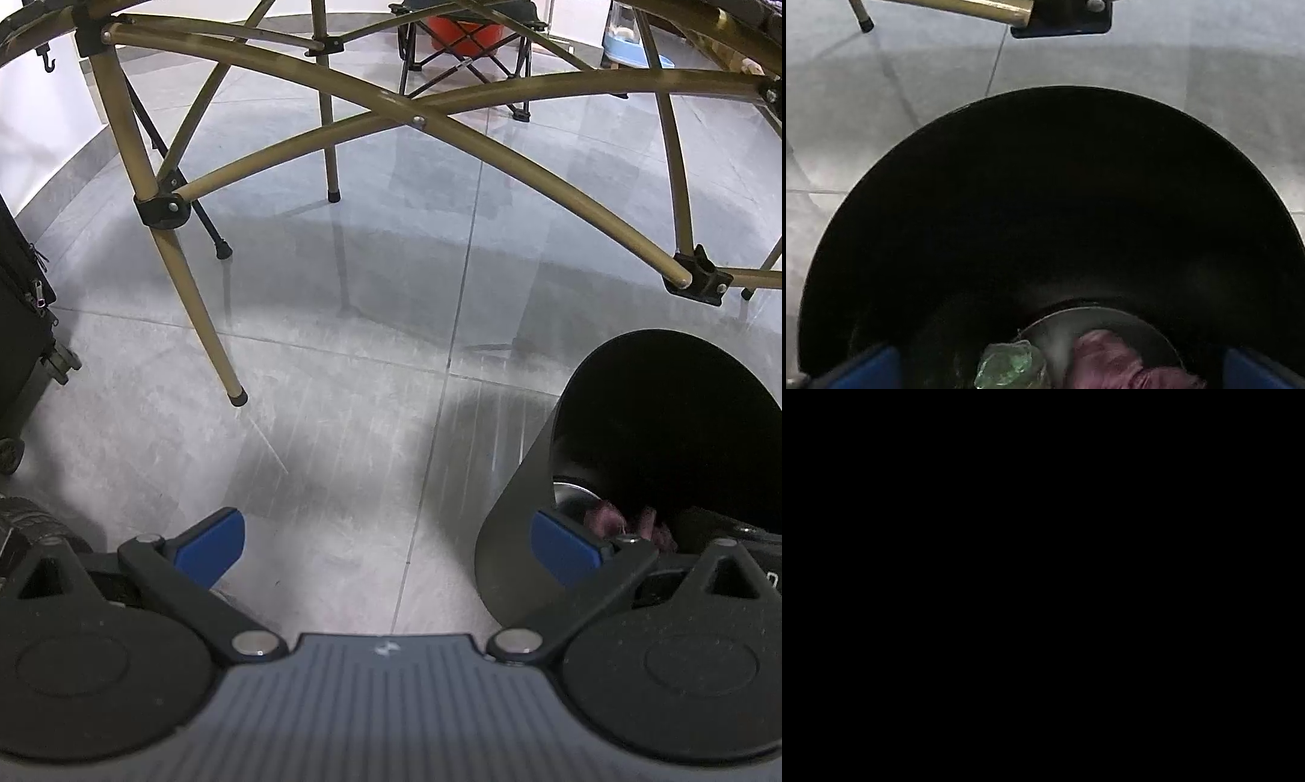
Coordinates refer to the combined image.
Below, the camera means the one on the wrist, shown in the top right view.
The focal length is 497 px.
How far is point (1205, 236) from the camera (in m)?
0.264
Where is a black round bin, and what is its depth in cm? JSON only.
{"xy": [1057, 211], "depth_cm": 30.9}
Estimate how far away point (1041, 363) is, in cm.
39.5
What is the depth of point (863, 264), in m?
0.235
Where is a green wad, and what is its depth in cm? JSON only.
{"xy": [1013, 371], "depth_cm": 38.6}
